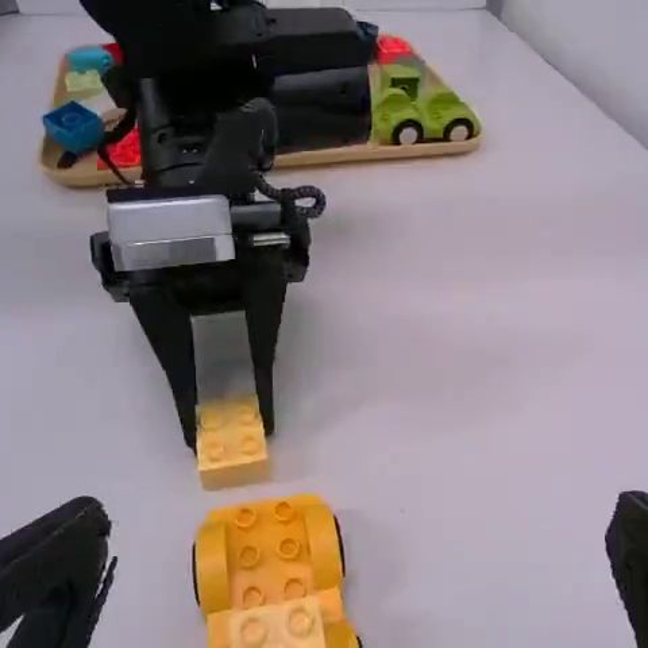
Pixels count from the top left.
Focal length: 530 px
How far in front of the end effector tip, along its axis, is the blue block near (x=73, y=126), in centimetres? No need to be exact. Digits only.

37

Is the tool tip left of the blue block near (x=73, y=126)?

No

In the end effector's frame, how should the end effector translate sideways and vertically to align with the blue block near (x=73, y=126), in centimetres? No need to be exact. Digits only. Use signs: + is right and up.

[-23, 4]

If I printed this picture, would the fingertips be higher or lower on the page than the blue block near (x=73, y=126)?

Lower

